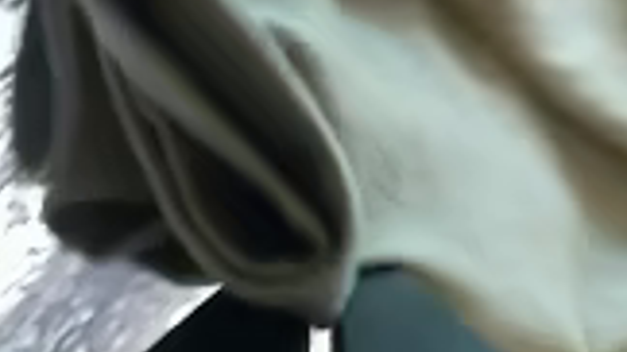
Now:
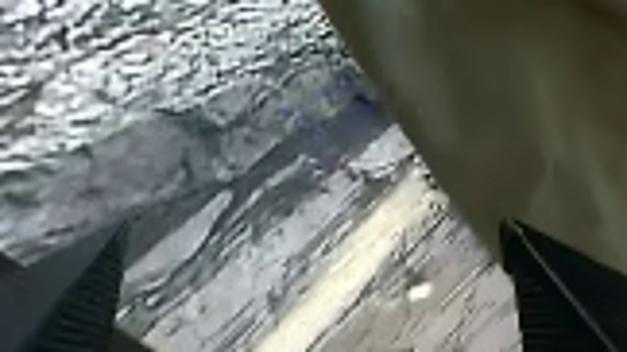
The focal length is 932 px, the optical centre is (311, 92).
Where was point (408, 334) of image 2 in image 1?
out of view
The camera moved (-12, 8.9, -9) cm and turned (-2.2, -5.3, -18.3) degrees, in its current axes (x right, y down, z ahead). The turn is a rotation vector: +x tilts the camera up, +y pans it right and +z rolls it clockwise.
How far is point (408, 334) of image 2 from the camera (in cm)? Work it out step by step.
Match in image 1: out of view, so can't triangulate
Depth by eye ≈ 30.5 cm
